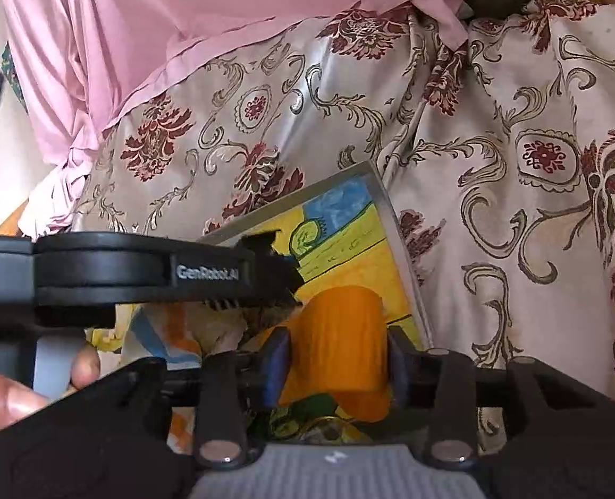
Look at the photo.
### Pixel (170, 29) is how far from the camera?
0.781 meters.

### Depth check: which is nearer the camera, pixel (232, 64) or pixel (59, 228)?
Pixel (232, 64).

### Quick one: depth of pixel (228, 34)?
0.632 meters.

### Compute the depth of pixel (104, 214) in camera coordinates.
0.556 meters.

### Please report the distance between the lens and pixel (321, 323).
0.125 meters.

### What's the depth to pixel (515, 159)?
0.284 meters.

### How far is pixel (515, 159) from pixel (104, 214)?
0.558 meters.

